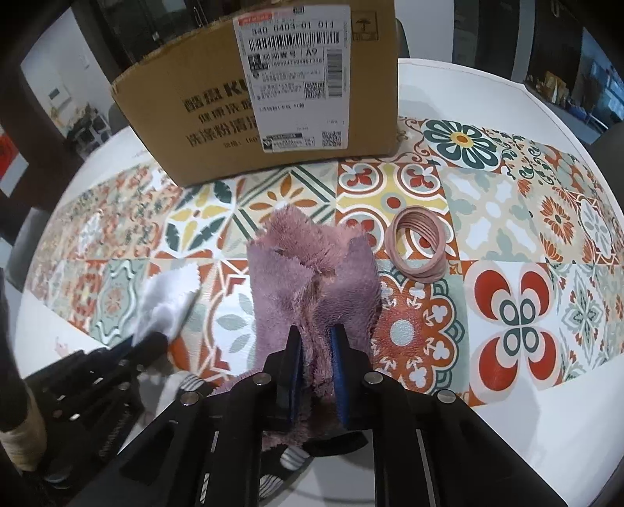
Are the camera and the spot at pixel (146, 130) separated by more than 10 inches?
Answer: No
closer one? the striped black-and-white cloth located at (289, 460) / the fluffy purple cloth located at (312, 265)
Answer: The striped black-and-white cloth
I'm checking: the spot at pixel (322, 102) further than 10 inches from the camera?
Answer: No
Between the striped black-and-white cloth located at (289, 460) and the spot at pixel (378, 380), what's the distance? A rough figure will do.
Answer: 3 inches
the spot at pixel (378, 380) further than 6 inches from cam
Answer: No
